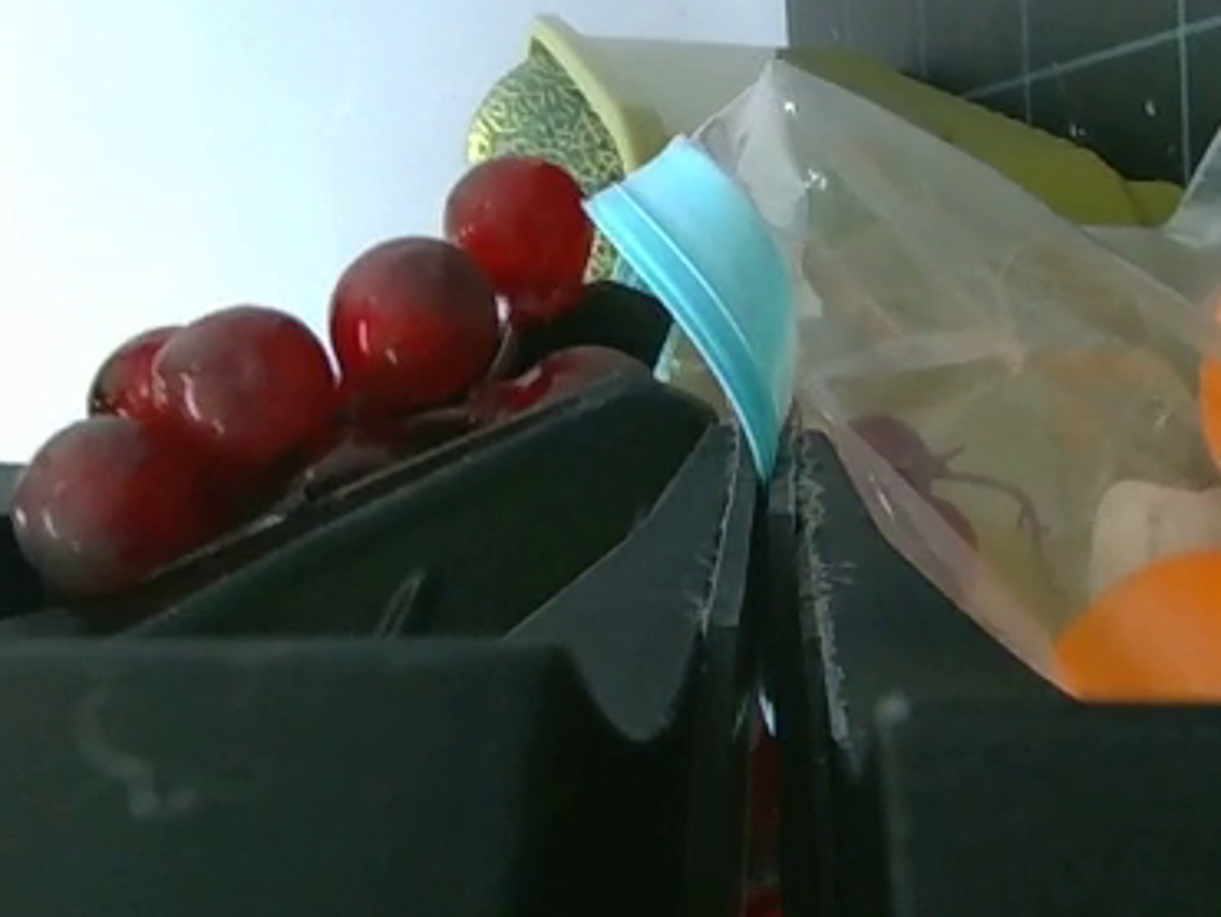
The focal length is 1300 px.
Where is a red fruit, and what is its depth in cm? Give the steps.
Position in the image: (516, 212)
Edges: (477, 166), (580, 290)
Apparent size = sqrt((580 - 477)^2 + (290 - 166)^2) = 161 px
Real size ≈ 2.1 cm
Depth = focal length * real size / apparent size = 1300 * 2.1 / 161 = 17.0 cm
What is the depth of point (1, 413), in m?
0.739
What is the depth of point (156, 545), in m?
0.142
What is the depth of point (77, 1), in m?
0.737
